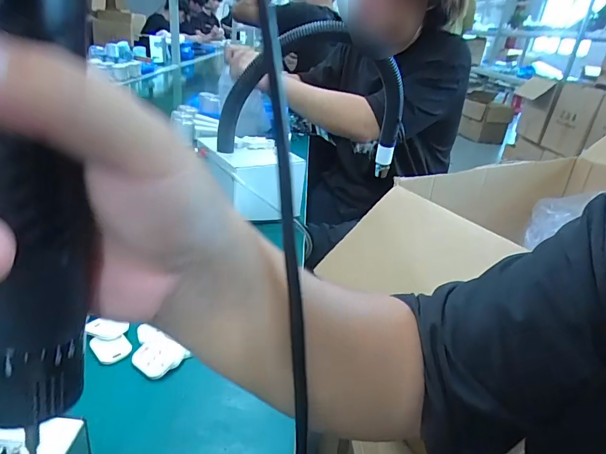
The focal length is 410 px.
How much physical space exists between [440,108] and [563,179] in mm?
281

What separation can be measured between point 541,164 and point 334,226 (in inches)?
16.12

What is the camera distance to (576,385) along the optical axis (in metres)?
0.216

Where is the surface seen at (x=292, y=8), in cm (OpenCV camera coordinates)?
(-3.8, -80.8, 150.0)

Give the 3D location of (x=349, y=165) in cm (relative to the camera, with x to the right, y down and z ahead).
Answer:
(12.3, -16.2, 106.3)

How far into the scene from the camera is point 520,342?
0.770ft

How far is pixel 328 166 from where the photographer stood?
4.135ft

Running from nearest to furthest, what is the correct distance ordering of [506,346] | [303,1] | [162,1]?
[506,346] < [303,1] < [162,1]

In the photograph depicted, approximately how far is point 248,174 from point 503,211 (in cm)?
48.2

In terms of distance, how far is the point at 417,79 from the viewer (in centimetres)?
83.3

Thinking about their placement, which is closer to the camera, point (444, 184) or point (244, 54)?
point (444, 184)

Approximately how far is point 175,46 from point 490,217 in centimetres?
229.8

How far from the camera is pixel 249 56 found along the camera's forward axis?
33.58 inches

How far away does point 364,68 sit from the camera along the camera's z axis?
0.910 meters

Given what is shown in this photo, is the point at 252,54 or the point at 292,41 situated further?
the point at 252,54

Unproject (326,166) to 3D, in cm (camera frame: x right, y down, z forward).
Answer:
(7.2, -18.6, 125.2)

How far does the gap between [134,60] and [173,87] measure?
556 millimetres

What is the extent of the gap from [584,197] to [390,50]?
54.7 cm

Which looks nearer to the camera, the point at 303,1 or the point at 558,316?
the point at 558,316

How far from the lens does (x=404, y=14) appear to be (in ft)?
3.041

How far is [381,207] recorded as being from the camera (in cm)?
56.0

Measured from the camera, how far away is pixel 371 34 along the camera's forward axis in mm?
877

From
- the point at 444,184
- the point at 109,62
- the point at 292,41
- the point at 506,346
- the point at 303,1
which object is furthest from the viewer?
the point at 109,62
